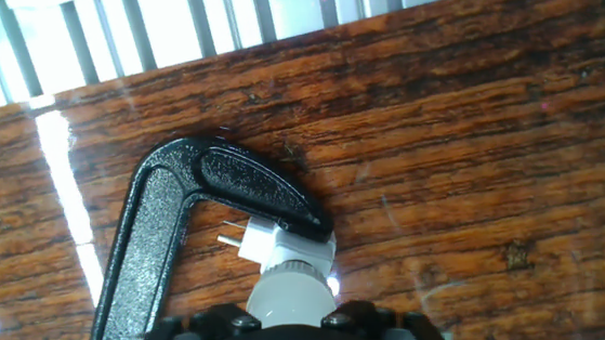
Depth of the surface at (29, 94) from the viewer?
32.6 cm

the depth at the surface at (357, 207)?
34.5 cm

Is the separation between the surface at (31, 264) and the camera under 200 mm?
nope

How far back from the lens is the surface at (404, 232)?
35.0 cm

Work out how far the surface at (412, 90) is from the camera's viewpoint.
31.6 cm

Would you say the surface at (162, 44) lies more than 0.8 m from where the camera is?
nope

